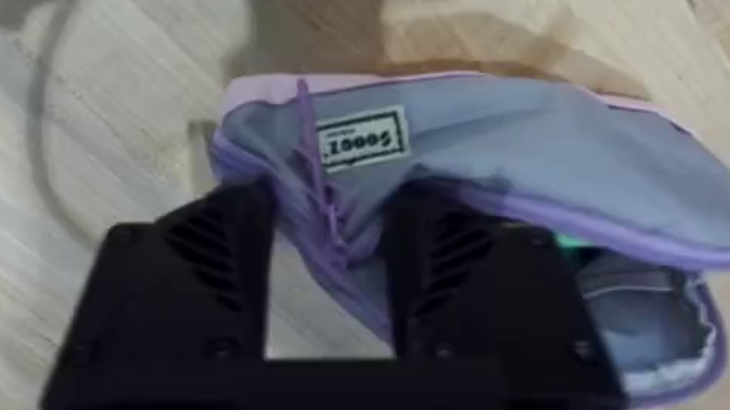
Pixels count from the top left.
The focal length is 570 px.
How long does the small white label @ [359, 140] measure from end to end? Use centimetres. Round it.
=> Around 3 cm
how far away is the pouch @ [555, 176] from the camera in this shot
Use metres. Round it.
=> Around 0.20 m
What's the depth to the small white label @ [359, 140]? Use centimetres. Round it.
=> Around 21 cm
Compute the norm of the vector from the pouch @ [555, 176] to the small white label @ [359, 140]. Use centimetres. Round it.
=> Around 7 cm
